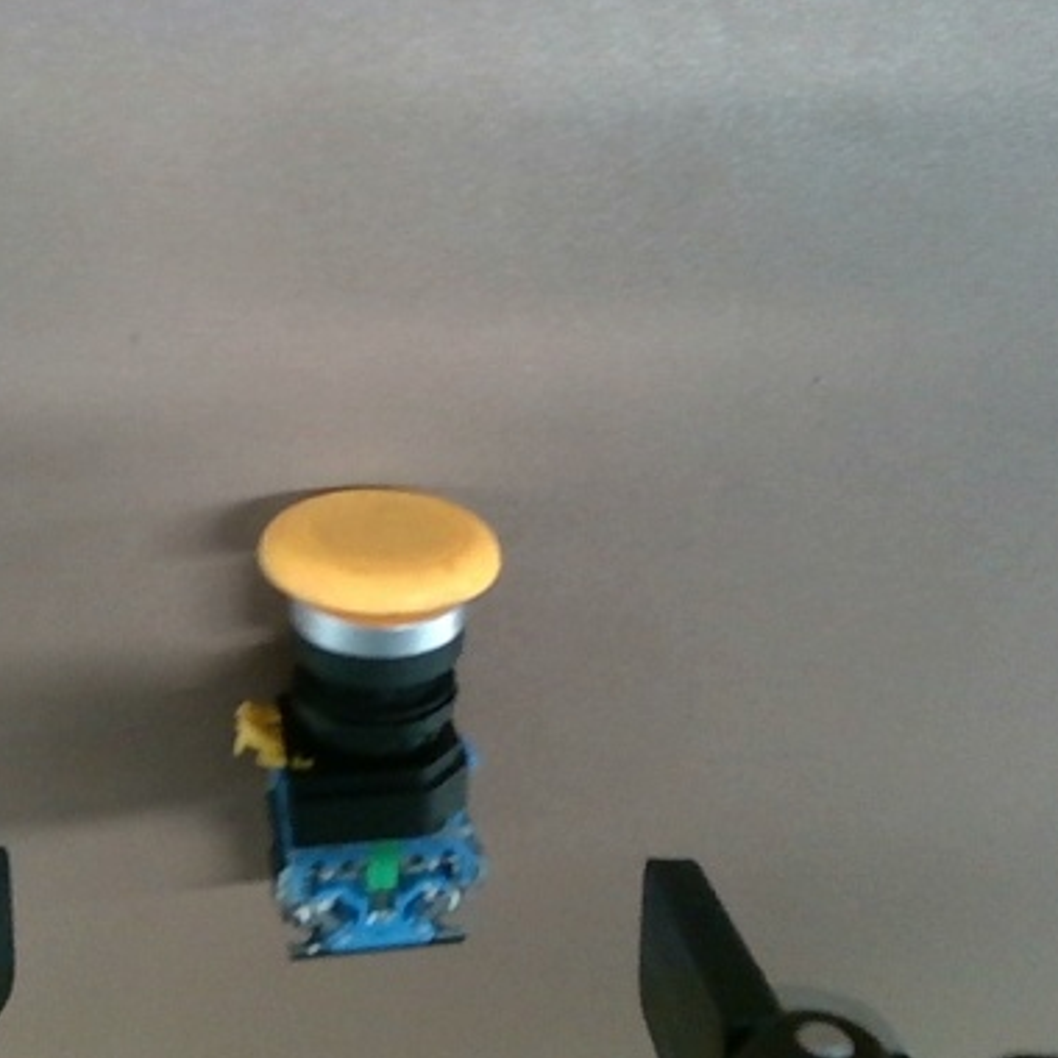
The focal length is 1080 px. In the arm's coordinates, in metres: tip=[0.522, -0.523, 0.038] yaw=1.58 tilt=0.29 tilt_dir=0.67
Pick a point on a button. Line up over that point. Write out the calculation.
Button: at (374, 711)
Going straight down, the gripper lands at: (315, 849)
Error right in the picture ≈ 0.010 m
Error up in the picture ≈ 0.025 m
Picture right, in the arm's axes = (cos(yaw), sin(yaw)) = (cos(1.58), sin(1.58)) = (-0.009, 1.000)
Picture up, in the arm's axes = (-sin(yaw), cos(yaw)) = (-1.000, -0.009)
Move = error right * picture right + error up * picture up = 0.010 * (-0.009, 1.000) + 0.025 * (-1.000, -0.009) = (-0.025, 0.010) m
New position = tip + move = (0.522, -0.523) + (-0.025, 0.010) = (0.497, -0.513) m
Length of the move = sqrt((-0.025)^2 + 0.010^2) = 0.027 m
Lined up before moving (within 0.02 m)? 0.027 >= 0.02, so no
